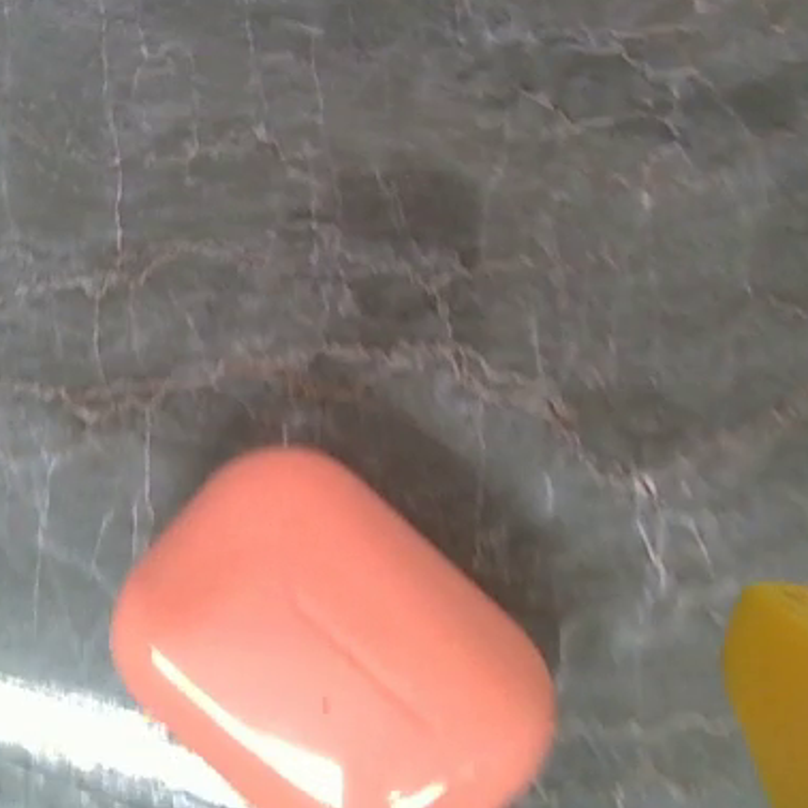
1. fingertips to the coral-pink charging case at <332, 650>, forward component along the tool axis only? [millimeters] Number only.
8
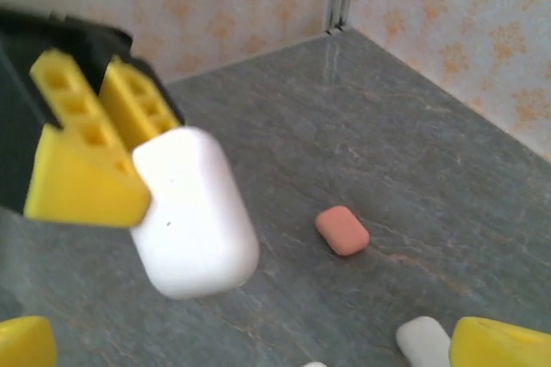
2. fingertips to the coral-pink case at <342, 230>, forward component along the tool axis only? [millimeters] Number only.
308
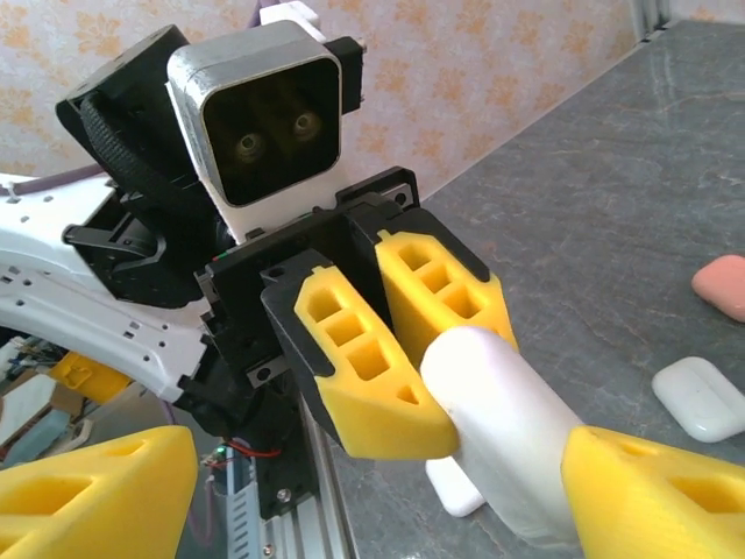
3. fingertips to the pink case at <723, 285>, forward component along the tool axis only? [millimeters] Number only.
251
